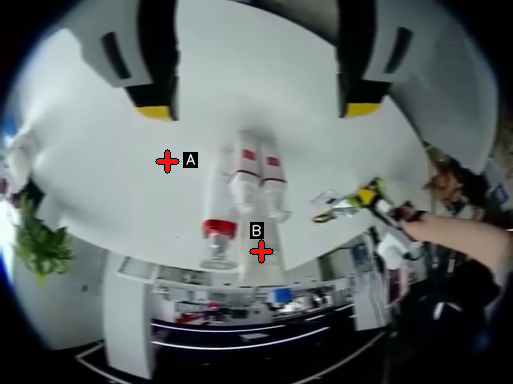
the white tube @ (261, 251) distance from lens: 19.0 centimetres.
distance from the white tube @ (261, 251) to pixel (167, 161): 21.0 centimetres.
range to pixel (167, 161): 25.6 centimetres.
